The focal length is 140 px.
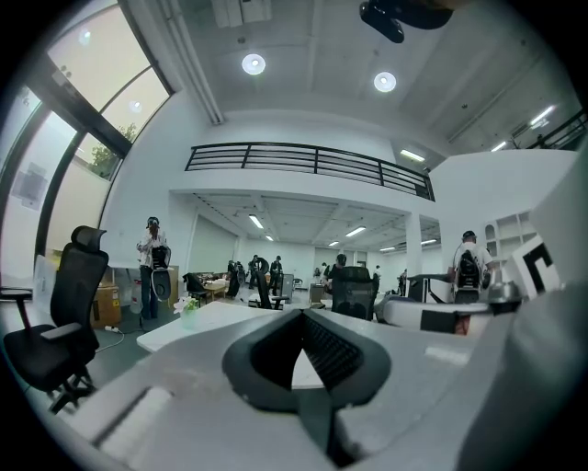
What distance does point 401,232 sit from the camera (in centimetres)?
388.5

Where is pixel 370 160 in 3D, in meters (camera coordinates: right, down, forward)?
(1.632, -1.743, 2.644)

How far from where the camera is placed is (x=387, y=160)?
2770 mm

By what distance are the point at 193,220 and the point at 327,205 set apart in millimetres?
3508

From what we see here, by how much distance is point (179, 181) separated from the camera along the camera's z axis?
230.2 centimetres

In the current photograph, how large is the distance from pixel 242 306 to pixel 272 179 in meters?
2.068

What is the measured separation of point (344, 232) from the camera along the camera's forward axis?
4.547 metres

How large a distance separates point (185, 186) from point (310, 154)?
8.827 ft

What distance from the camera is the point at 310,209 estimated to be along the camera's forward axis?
3358 millimetres

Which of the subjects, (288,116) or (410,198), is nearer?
(410,198)

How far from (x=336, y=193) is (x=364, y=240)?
3015 millimetres

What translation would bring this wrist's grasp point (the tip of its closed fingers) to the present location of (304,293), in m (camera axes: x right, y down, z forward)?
(0.253, 1.982, 4.780)

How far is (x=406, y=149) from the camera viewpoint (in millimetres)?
3182

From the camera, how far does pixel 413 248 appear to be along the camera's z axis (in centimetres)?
219.4

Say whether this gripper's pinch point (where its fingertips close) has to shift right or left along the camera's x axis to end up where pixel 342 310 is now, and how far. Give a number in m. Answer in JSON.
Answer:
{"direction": "right", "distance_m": 0.462}

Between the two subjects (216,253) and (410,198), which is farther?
(216,253)

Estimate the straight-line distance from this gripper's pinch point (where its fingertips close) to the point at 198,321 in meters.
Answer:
0.760

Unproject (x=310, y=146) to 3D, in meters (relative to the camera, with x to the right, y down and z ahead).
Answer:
(0.288, -1.956, 2.626)

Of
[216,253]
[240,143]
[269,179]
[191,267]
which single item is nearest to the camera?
[269,179]

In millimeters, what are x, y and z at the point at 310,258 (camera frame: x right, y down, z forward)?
(462, 746, 5019)

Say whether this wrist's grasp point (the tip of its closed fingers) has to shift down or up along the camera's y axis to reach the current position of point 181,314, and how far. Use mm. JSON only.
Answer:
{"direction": "down", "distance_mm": 255}

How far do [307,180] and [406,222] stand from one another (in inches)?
87.35

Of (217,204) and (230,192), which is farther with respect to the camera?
(217,204)

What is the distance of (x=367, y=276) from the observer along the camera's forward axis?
1.340 metres

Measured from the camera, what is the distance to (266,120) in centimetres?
291.5

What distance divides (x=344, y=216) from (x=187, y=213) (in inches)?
160.65

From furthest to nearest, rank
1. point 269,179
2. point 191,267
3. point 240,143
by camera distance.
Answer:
point 191,267 > point 240,143 > point 269,179
